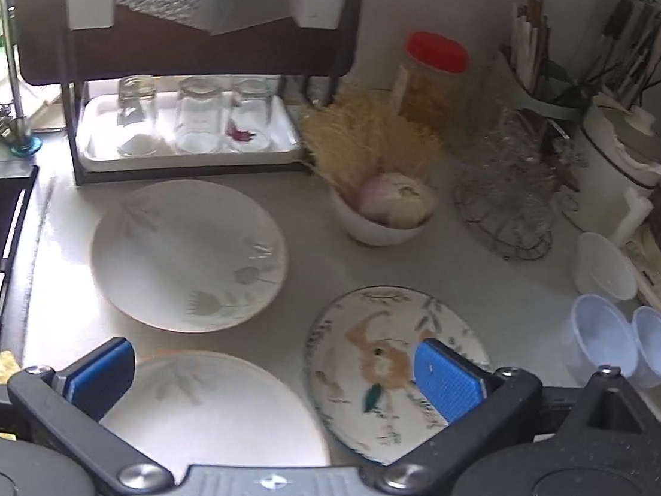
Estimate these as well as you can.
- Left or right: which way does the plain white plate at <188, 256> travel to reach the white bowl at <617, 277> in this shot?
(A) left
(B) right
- (B) right
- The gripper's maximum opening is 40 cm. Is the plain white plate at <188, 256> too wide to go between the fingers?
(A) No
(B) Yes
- (A) No
